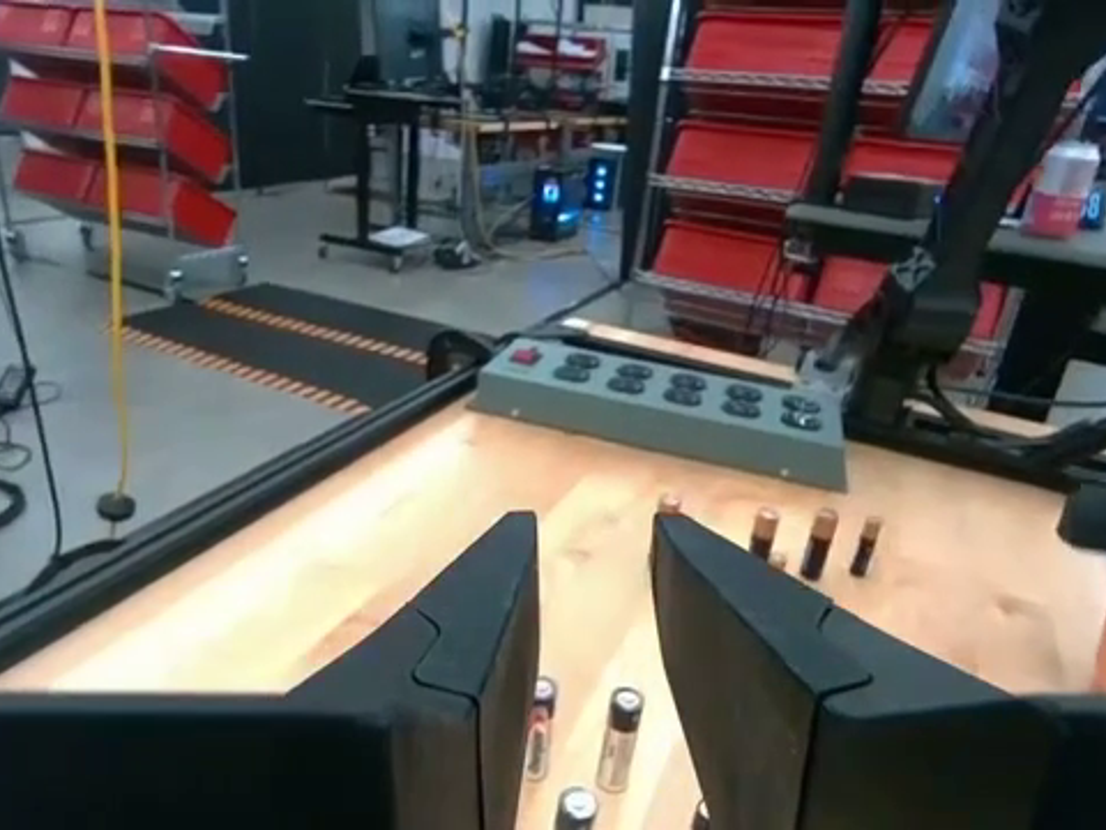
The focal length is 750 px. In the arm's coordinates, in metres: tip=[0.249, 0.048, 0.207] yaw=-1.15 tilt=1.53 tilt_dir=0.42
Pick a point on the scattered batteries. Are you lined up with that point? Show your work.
Scattered batteries: at (620, 736)
Going straight down, the gripper lands: below the image
Error right in the image ~ 0.043 m
Error up in the image ~ 0.152 m
Image right, in the arm's axes = (cos(yaw), sin(yaw)) = (cos(-1.15), sin(-1.15)) = (0.408, -0.913)
Image up, in the arm's axes = (-sin(yaw), cos(yaw)) = (0.913, 0.408)
Move = error right * image right + error up * image up = 0.043 * (0.408, -0.913) + 0.152 * (0.913, 0.408) = (0.156, 0.023) m
New position = tip + move = (0.249, 0.048) + (0.156, 0.023) = (0.405, 0.071) m
Length of the move = sqrt(0.156**2 + 0.023**2) = 0.158 m
Lined up (within 0.02 m)? 0.158 >= 0.02, so no
